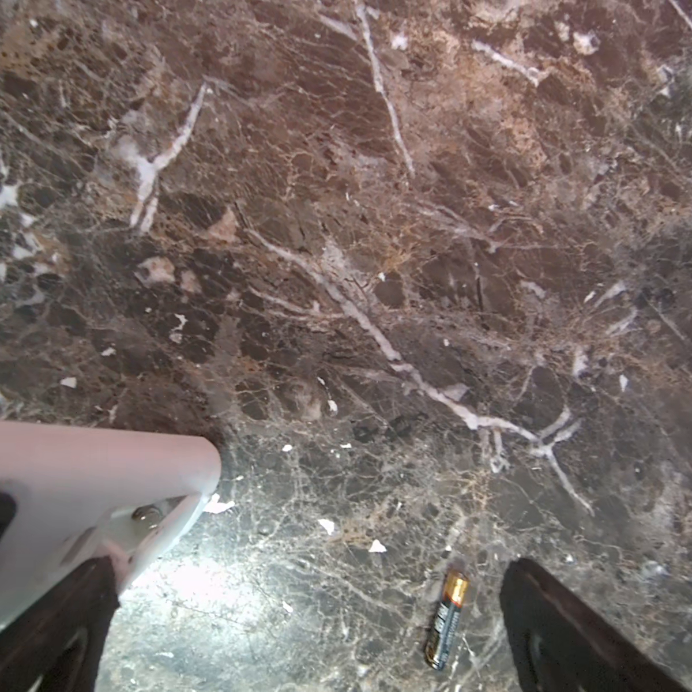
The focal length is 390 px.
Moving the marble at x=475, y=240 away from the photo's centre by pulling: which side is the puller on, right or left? right
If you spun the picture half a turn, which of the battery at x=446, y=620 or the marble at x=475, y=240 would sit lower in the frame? the marble
